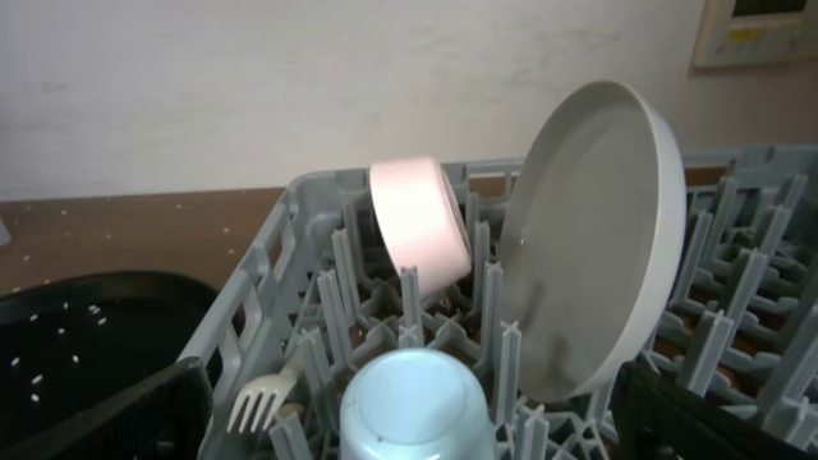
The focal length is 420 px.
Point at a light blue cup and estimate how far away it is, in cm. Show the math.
Location: (413, 406)
Opposite edges: (341, 404), (486, 404)
Size in pixels = 486 - 341 = 145 px
Real size ≈ 5.7 cm
Depth = focal length · real size / size in pixels = 420 · 5.7 / 145 = 16.5 cm
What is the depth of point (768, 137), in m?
0.584
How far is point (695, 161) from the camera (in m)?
0.392
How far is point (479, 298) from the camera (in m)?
0.343
